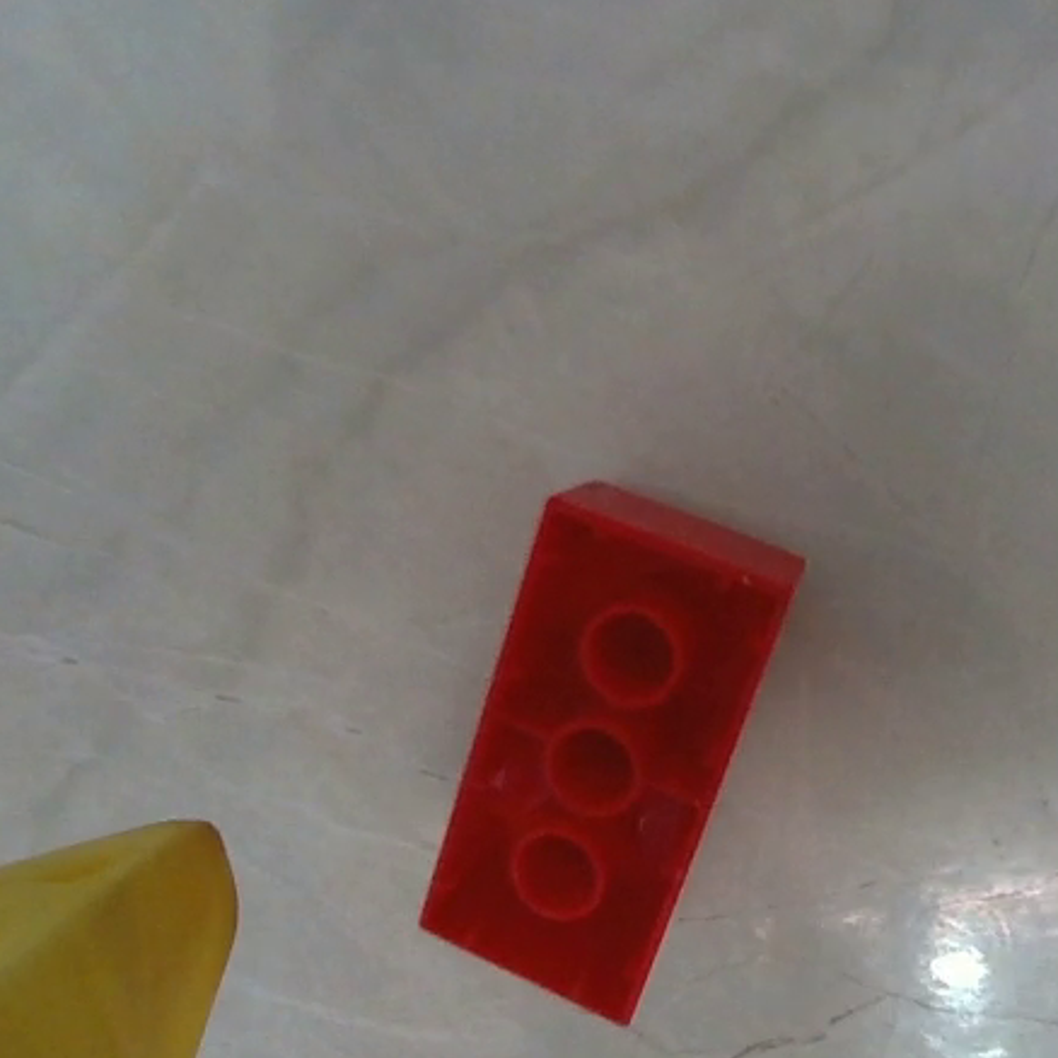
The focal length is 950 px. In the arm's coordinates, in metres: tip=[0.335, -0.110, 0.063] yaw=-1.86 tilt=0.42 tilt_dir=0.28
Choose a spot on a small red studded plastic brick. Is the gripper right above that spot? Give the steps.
Small red studded plastic brick: pixel (650, 609)
Going straight down, the gripper lands at: (706, 784)
Offset right in the picture: about -0.006 m
Offset up in the picture: about 0.021 m
Picture right, in the arm's axes = (cos(yaw), sin(yaw)) = (cos(-1.86), sin(-1.86)) = (-0.285, -0.958)
Picture up, in the arm's axes = (-sin(yaw), cos(yaw)) = (0.958, -0.285)
Move = offset right * picture right + offset up * picture up = -0.006 * (-0.285, -0.958) + 0.021 * (0.958, -0.285) = (0.022, 0.000) m
Goal = tip + move = (0.335, -0.110) + (0.022, 0.000) = (0.357, -0.110) m
Length of the move = sqrt(0.022^2 + 0.000^2) = 0.022 m
Lined up (within 0.02 m)? 0.022 >= 0.02, so no
